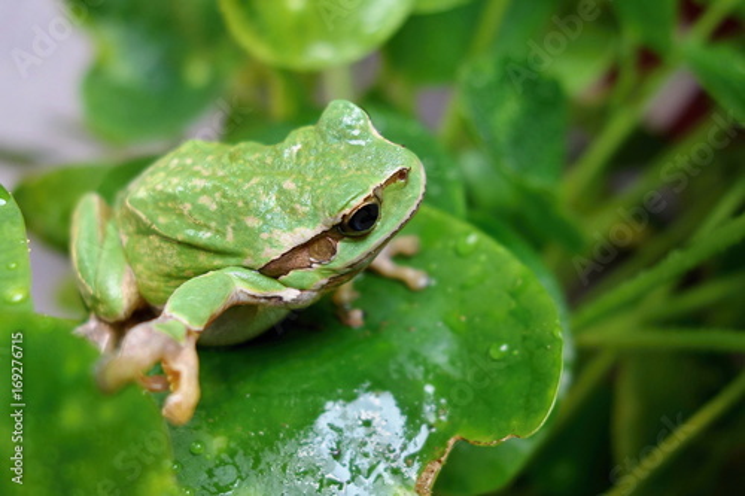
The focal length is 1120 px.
The physical width of the green tree frog located at <239, 243> comes out to 0.02 m.
Along the camera's viewing axis, the green leaf located at <380, 380> is 0.11 m out.
The actual length of the green tree frog located at <239, 243> is close to 0.04 m.
The camera sees the green tree frog located at <239, 243> at a depth of 0.11 m.
